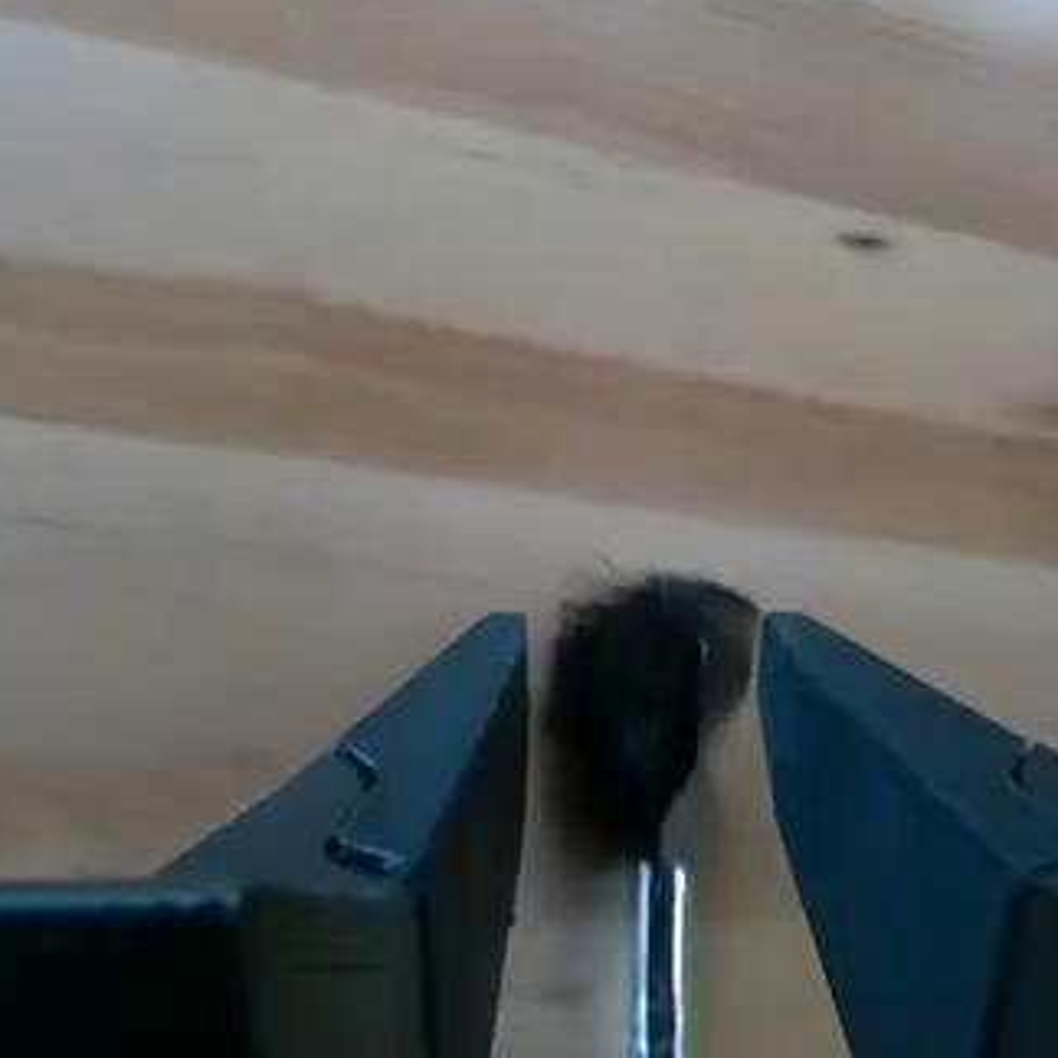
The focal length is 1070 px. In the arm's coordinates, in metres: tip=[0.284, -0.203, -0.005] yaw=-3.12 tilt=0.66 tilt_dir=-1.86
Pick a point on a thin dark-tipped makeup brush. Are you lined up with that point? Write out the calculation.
Thin dark-tipped makeup brush: pixel (646, 702)
Spot straight below the gripper: (624, 665)
Error right in the image ≈ 0.003 m
Error up in the image ≈ -0.004 m
Image right, in the arm's axes = (cos(yaw), sin(yaw)) = (cos(-3.12), sin(-3.12)) = (-1.000, -0.022)
Image up, in the arm's axes = (-sin(yaw), cos(yaw)) = (0.022, -1.000)
Move = error right * image right + error up * image up = 0.003 * (-1.000, -0.022) + (-0.004) * (0.022, -1.000) = (-0.003, 0.004) m
New position = tip + move = (0.284, -0.203) + (-0.003, 0.004) = (0.281, -0.199) m
Distance to move = sqrt((-0.003)^2 + 0.004^2) = 0.005 m
Lined up (within 0.02 m)? 0.005 < 0.02, so yes
